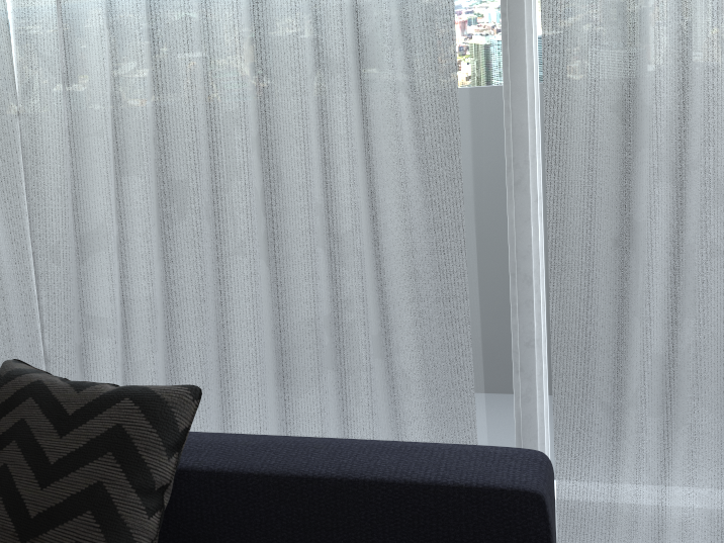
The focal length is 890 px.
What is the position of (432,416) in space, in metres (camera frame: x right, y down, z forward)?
(0.16, 0.34, 2.14)

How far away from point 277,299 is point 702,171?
3.19 ft

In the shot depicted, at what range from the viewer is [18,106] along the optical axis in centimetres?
219

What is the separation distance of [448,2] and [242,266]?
2.60 feet

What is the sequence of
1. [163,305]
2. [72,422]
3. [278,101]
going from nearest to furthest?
[72,422] < [278,101] < [163,305]

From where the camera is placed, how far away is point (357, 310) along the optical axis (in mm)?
2135

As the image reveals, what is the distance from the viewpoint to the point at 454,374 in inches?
82.3

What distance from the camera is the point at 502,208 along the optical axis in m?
2.09

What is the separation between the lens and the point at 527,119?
79.0 inches

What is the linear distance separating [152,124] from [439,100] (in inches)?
27.3

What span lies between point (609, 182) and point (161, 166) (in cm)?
102

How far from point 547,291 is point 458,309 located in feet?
0.85

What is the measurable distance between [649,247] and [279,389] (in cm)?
91

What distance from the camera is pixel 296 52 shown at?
80.8 inches

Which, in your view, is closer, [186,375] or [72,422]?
[72,422]

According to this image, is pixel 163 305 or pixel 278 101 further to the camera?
pixel 163 305

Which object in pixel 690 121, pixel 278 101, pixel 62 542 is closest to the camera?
pixel 62 542

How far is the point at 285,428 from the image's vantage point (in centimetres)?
218

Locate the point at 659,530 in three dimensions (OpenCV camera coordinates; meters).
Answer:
(0.64, 0.55, 1.99)

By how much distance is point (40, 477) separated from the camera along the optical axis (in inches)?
57.7

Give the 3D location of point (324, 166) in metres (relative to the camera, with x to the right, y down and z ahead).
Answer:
(-0.09, -0.24, 2.04)

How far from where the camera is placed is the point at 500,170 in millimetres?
2077
